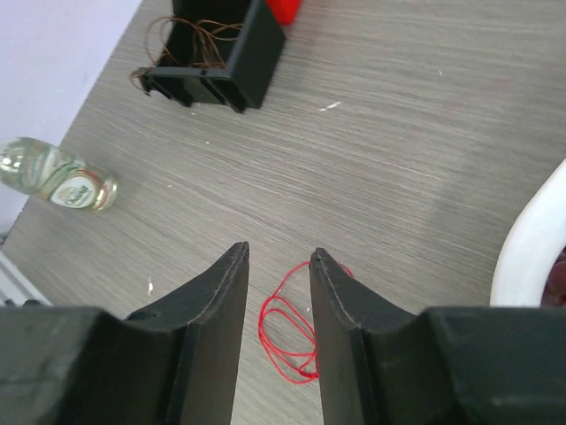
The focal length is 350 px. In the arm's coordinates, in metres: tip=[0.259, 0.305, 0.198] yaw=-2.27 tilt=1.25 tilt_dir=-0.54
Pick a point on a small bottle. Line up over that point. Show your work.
Small bottle: at (36, 168)
Where the gripper would land: (366, 296)
Offset right in the image ≈ -0.332 m
Offset up in the image ≈ 0.139 m
Image right, in the arm's axes = (cos(yaw), sin(yaw)) = (cos(-2.27), sin(-2.27)) = (-0.644, -0.765)
Image up, in the arm's axes = (-sin(yaw), cos(yaw)) = (0.765, -0.644)
Move = offset right × image right + offset up × image up = -0.332 × (-0.644, -0.765) + 0.139 × (0.765, -0.644) = (0.320, 0.164) m
Target = tip + move = (0.259, 0.305) + (0.320, 0.164) = (0.579, 0.469) m
Distance to move = √(0.320² + 0.164²) = 0.360 m
Lined up before the move (within 0.02 m)? 0.360 ≥ 0.02, so no
